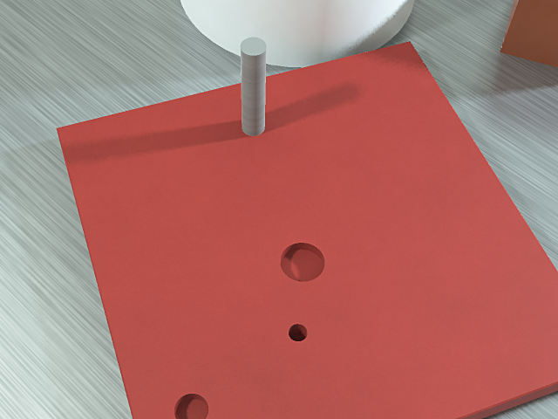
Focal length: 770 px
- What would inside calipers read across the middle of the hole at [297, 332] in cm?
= 0.6
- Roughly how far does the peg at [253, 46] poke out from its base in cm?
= 4.3
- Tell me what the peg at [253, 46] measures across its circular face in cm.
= 0.9
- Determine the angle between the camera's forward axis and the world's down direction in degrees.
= 34
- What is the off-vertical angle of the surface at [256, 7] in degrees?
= 0
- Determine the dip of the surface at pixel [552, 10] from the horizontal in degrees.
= 90
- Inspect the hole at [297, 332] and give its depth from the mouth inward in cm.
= 0.8
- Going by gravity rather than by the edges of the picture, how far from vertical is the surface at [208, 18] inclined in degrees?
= 0
